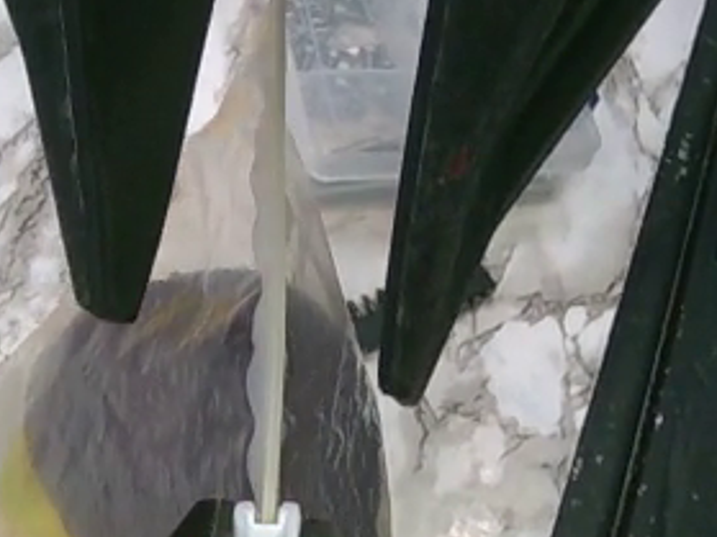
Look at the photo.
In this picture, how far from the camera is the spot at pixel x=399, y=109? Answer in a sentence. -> It's about 484 mm away.
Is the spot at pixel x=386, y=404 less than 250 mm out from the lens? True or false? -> false
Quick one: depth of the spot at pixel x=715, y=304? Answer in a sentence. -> That's 487 mm.
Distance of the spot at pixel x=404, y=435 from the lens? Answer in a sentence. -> The depth is 412 mm.
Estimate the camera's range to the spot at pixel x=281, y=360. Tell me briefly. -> About 158 mm from the camera.
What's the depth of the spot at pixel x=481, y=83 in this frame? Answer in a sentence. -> I'd estimate 114 mm.
